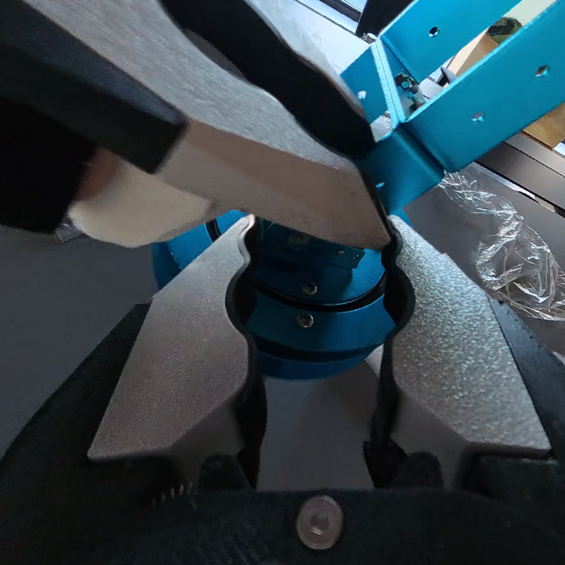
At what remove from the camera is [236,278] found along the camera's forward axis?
10.1cm

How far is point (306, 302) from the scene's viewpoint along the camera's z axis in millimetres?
140

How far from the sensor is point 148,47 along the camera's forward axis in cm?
6.6

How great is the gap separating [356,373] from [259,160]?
6.86 inches

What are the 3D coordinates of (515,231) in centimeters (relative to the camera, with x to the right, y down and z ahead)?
(21.1, -4.7, 32.6)

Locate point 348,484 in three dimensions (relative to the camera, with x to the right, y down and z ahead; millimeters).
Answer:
(33, 95, 193)

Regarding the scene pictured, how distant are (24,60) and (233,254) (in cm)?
6.4

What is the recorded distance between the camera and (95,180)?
92 millimetres

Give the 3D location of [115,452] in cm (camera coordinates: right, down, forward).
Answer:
(-2.6, 2.6, 6.8)

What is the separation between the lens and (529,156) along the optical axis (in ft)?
1.625

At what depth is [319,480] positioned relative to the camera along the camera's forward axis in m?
0.190

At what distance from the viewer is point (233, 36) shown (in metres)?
0.098

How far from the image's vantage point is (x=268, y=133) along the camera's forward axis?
0.077m

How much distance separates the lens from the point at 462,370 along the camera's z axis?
73 mm
